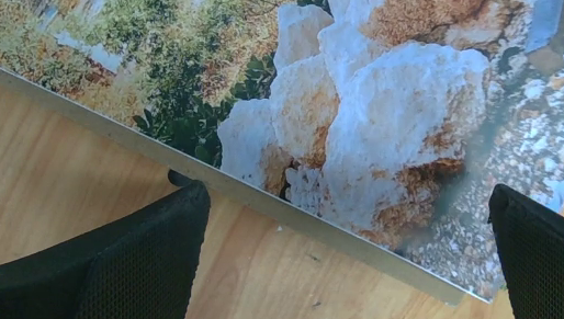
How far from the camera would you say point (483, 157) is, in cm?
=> 14.9 centimetres
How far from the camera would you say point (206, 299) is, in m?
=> 0.165 metres
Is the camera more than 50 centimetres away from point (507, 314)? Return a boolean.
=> False
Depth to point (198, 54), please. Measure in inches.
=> 5.7 inches
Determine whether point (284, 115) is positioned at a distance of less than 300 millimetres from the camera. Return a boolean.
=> True
